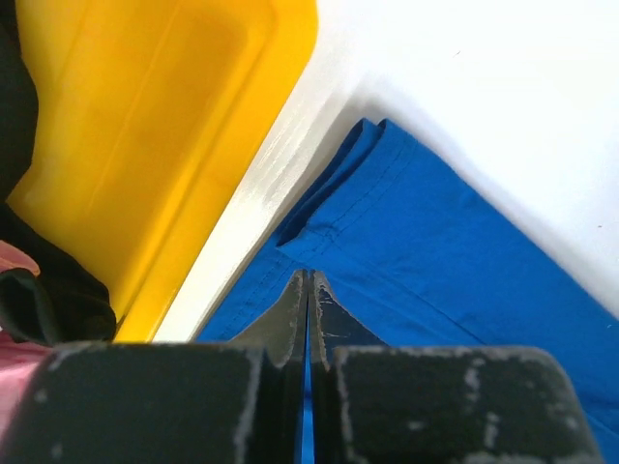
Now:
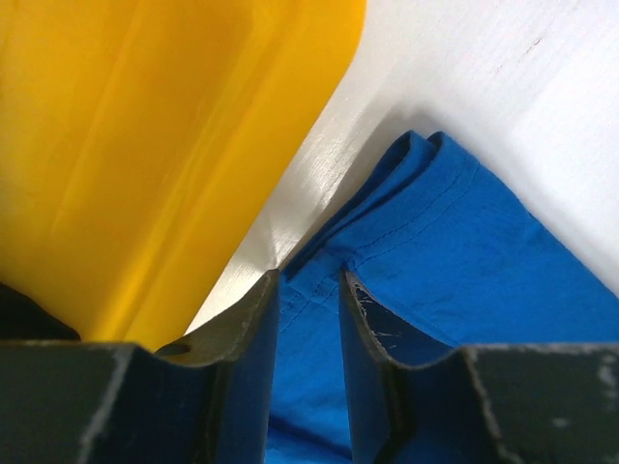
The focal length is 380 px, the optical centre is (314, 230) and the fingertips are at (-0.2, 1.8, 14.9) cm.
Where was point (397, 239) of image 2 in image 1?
[363, 207]
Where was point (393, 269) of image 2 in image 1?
[362, 234]
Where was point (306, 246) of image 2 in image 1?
[290, 213]
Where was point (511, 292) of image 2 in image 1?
[457, 250]
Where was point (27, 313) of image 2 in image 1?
[71, 270]
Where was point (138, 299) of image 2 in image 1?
[157, 254]
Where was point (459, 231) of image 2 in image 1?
[409, 197]
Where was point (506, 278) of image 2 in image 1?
[451, 238]
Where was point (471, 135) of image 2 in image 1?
[412, 120]
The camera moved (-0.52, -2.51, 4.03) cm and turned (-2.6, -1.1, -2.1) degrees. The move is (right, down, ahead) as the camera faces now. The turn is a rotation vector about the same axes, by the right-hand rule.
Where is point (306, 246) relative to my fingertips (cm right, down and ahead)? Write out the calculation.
Same point in image 1: (290, 213)
Lens distortion: small
Without the rotation = (290, 213) rotated by (2.6, 1.1, 2.1) degrees = (298, 195)
Disparity in y = 195 - 246 = -51 px
Pixels from centre = 195 - 230 = -35 px
Depth = (focal length · move down - pixels from centre · move ahead) / disparity = (380 · (-2.51) - (-35) · 4.03) / (-51) = (-953.8 - (-141.05)) / (-51) = -812.75 / (-51) = 15.9 cm
Right of the camera = (x - centre x) · depth / focal length = (306 - 314) · 15.9 / 380 = -0.3 cm
Down from the camera = (y - centre y) · depth / focal length = (246 - 230) · 15.9 / 380 = 0.7 cm
Offset = (right, down, depth) - fingertips = (-0.3, 0.7, 15.9) - (-0.2, 1.8, 14.9) = (-0.1, -1.1, 1.0) cm
Between the fingers? maybe
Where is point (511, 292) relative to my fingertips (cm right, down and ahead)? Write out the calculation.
Same point in image 1: (457, 250)
Lens distortion: small
Without the rotation = (457, 250) rotated by (2.6, 1.1, 2.1) degrees = (465, 238)
Disparity in y = 238 - 292 = -54 px
Pixels from centre = 238 - 230 = 8 px
Depth = (focal length · move down - pixels from centre · move ahead) / disparity = (380 · (-2.51) - 8 · 4.03) / (-54) = (-953.8 - 32.24) / (-54) = -986.04 / (-54) = 18.3 cm
Right of the camera = (x - centre x) · depth / focal length = (511 - 314) · 18.3 / 380 = 9.5 cm
Down from the camera = (y - centre y) · depth / focal length = (292 - 230) · 18.3 / 380 = 3.0 cm
Offset = (right, down, depth) - fingertips = (9.5, 3.0, 18.3) - (-0.2, 1.8, 14.9) = (9.7, 1.2, 3.4) cm
Between the fingers? no
